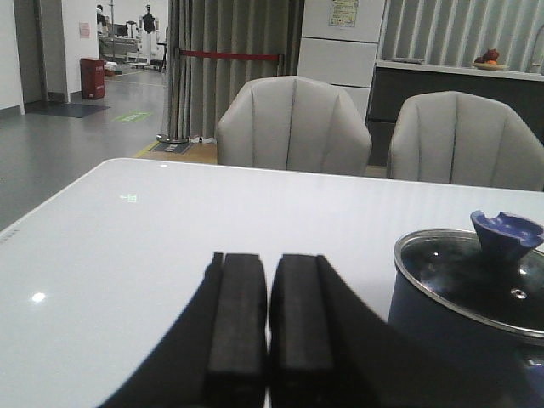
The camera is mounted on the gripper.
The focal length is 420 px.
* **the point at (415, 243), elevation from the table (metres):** 0.09
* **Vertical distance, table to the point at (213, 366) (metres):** 0.22
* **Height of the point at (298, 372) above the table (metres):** 0.21
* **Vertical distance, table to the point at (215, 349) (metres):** 0.22
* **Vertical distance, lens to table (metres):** 0.27
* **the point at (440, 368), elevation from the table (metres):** 0.22
